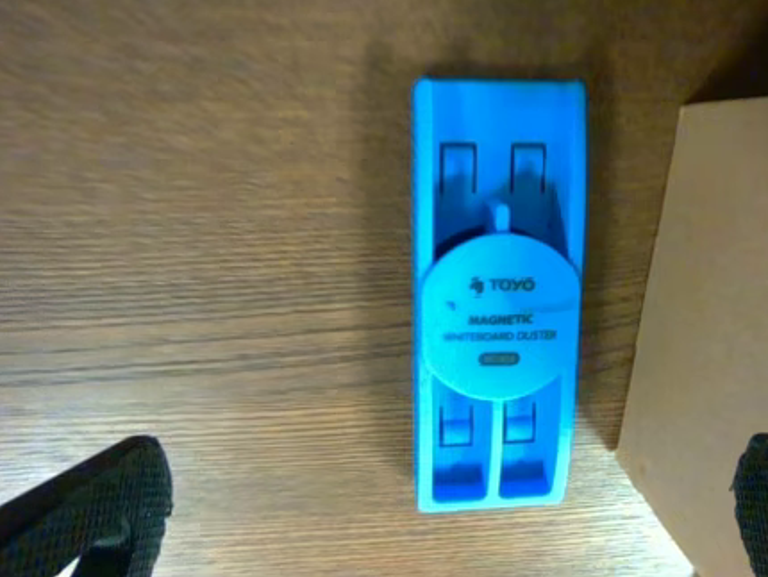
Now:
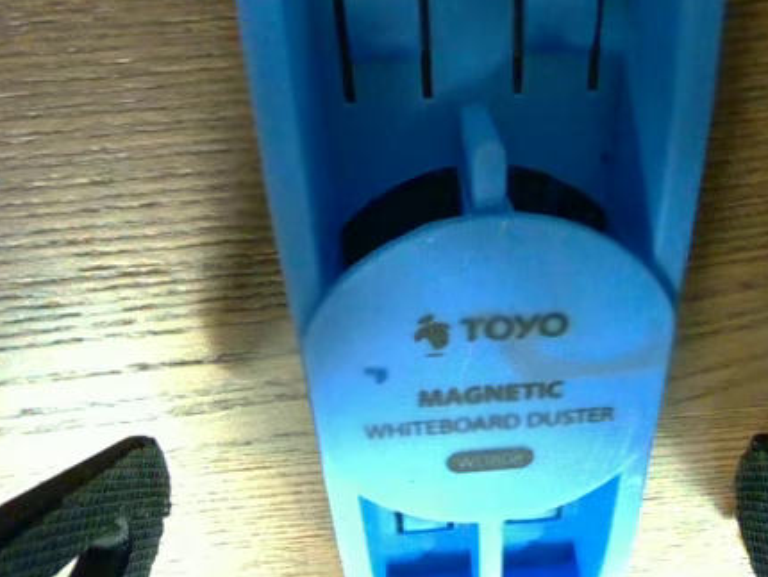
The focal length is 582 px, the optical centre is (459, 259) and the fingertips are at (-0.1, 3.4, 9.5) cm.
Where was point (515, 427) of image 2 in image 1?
[511, 339]
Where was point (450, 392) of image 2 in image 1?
[483, 317]
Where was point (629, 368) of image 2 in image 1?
[563, 310]
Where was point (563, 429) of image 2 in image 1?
[533, 342]
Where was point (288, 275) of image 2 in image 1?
[420, 256]
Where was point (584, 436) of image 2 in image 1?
[543, 347]
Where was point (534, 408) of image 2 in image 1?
[520, 329]
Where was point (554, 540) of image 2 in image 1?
[532, 460]
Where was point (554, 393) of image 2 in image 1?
[529, 321]
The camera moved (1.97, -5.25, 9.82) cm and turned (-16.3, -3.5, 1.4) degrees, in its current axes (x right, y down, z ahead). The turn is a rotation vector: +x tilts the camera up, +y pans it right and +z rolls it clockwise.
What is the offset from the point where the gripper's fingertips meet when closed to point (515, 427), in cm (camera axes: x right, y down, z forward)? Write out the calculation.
Same point in image 1: (511, 339)
Lens distortion: small
Corrected for the turn = (511, 339) rotated by (16.3, 3.5, -1.4) degrees = (547, 170)
Disparity in y = 170 - 427 = -257 px
Pixels from centre = 170 - 259 = -89 px
Depth = (focal length × move down - pixels from centre × move ahead) / disparity = (582 × (-5.25) - (-89) × 9.82) / (-257) = (-3055.5 - (-873.98)) / (-257) = -2181.52 / (-257) = 8.5 cm
Right of the camera = (x - centre x) × depth / focal length = (515 - 459) × 8.5 / 582 = 0.8 cm
Down from the camera = (y - centre y) × depth / focal length = (427 - 259) × 8.5 / 582 = 2.5 cm
Offset = (right, down, depth) - fingertips = (0.8, 2.5, 8.5) - (-0.1, 3.4, 9.5) = (0.9, -0.9, -1.0) cm
Would closing now pinch that exact spot? maybe
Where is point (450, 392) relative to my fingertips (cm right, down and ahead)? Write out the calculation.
Same point in image 1: (483, 317)
Lens distortion: small
Corrected for the turn = (483, 317) rotated by (16.3, 3.5, -1.4) degrees = (519, 149)
Disparity in y = 149 - 392 = -243 px
Pixels from centre = 149 - 259 = -110 px
Depth = (focal length × move down - pixels from centre × move ahead) / disparity = (582 × (-5.25) - (-110) × 9.82) / (-243) = (-3055.5 - (-1080.2)) / (-243) = -1975.3 / (-243) = 8.1 cm
Right of the camera = (x - centre x) × depth / focal length = (450 - 459) × 8.1 / 582 = -0.1 cm
Down from the camera = (y - centre y) × depth / focal length = (392 - 259) × 8.1 / 582 = 1.9 cm
Offset = (right, down, depth) - fingertips = (-0.1, 1.9, 8.1) - (-0.1, 3.4, 9.5) = (0.0, -1.5, -1.4) cm
Would closing now pinch that exact spot? no
